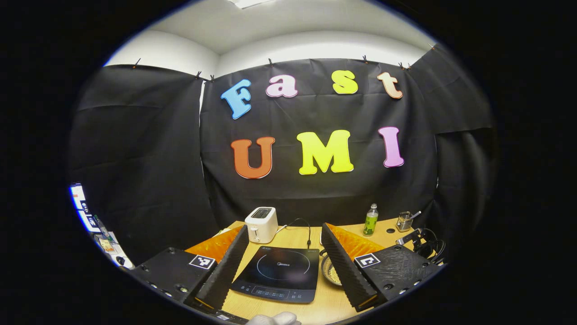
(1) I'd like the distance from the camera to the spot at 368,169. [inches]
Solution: Close to 31.5 in.
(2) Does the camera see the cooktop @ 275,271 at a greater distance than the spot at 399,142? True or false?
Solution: false
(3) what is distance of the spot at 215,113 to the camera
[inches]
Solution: Somewhere near 39.6 in.
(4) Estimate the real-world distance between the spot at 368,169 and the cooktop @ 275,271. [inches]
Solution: 31.3 in
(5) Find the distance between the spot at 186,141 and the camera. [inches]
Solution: Looks like 34.0 in.
